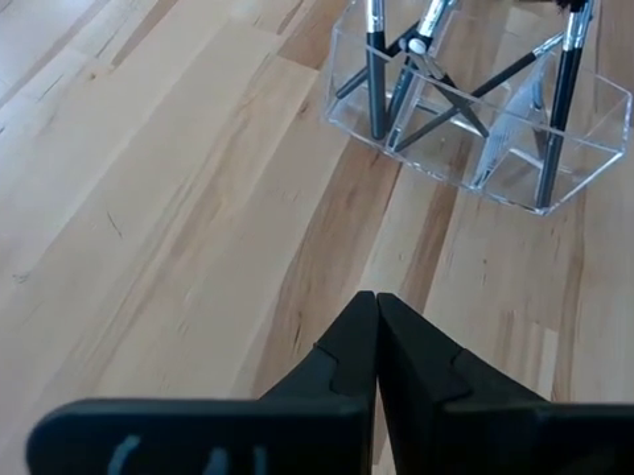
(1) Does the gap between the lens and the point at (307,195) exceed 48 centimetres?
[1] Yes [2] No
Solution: [2] No
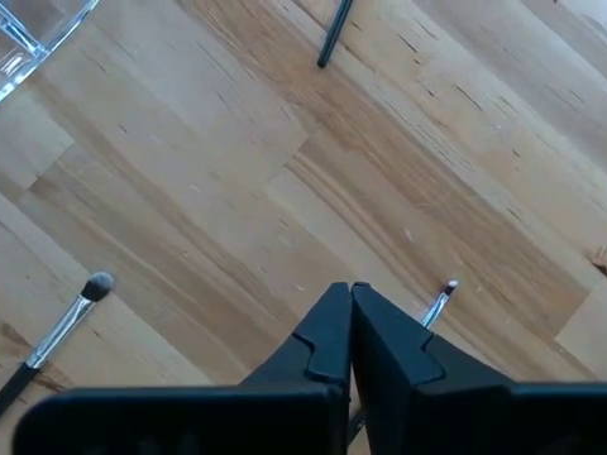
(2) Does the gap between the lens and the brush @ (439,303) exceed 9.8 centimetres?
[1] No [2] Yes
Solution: [2] Yes
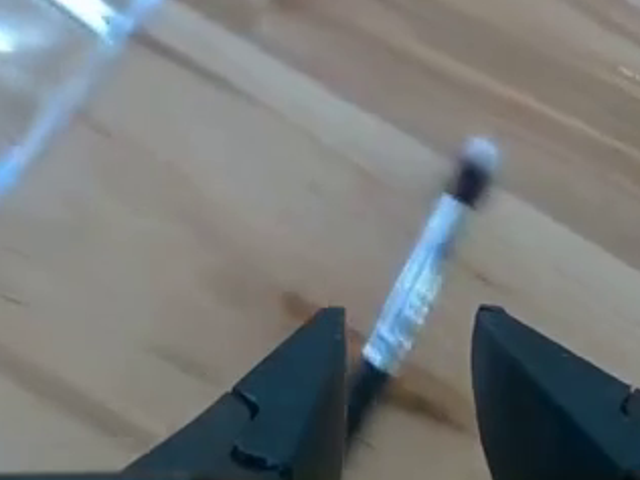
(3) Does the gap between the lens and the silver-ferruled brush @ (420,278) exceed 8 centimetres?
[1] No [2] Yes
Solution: [2] Yes
